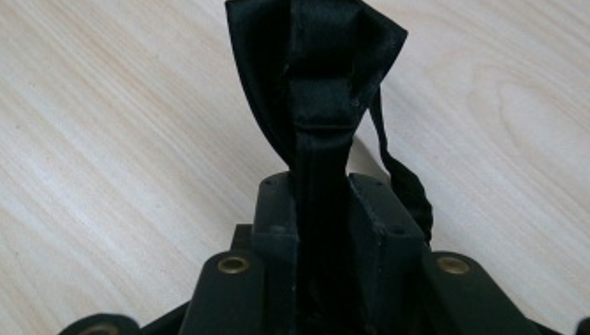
[INFO] camera distance difference the point at <508, 92> vs the point at <157, 334> (meters): 0.111
[INFO] farther from camera (the point at <210, 302> vs the point at <235, 166>): point at <235, 166>
[INFO] est. distance the point at <235, 166> to the point at <157, 334> (meters): 0.109
[INFO] depth of the point at <131, 106> (meters): 0.176
[INFO] Euclidean the point at <471, 217>–the point at <210, 302> (meters): 0.133
[INFO] distance from camera to the point at <471, 217> (meters): 0.161
[INFO] the point at <60, 309> distance from viewpoint (meters): 0.155
